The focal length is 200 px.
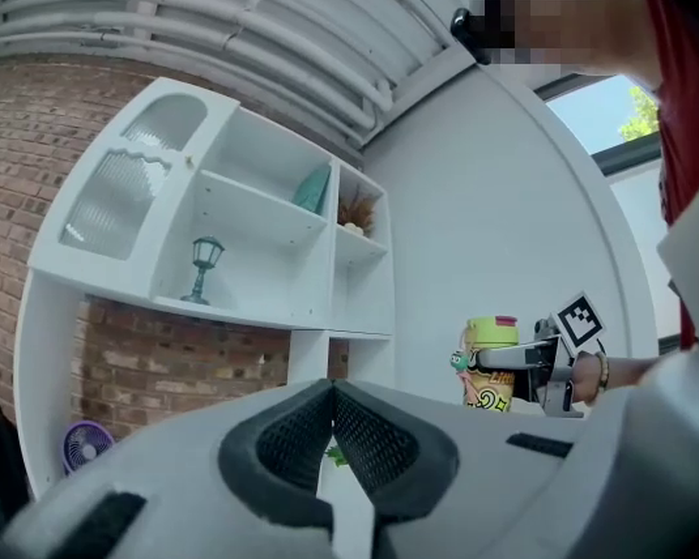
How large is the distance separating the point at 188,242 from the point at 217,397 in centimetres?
53.4

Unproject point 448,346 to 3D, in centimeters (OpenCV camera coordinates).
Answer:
(39.1, 26.0, 71.4)

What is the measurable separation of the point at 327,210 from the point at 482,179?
0.711 m

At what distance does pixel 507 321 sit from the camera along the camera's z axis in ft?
0.804

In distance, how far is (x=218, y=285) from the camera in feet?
1.833

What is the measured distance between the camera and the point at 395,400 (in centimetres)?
8.6

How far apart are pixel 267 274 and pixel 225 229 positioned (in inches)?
8.77

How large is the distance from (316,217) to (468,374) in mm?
533

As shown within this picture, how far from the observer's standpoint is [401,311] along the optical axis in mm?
915

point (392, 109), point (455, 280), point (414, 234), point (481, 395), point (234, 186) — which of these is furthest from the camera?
point (392, 109)

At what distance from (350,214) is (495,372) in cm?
70.8

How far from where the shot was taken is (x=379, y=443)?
0.218ft

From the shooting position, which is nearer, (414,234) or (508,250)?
(508,250)

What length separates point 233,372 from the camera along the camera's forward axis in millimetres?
582

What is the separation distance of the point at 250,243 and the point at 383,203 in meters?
0.597

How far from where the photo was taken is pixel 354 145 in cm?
144.4

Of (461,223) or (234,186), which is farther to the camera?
(461,223)

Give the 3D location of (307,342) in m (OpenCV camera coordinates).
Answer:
(-0.123, 0.190, 0.561)

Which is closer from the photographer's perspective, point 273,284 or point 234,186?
point 234,186

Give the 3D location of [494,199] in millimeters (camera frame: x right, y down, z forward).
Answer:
(601, -330, 694)

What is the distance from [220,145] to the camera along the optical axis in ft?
1.629

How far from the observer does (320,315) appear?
0.521m

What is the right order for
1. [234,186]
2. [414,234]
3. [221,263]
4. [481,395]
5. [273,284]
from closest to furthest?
[481,395], [234,186], [221,263], [273,284], [414,234]
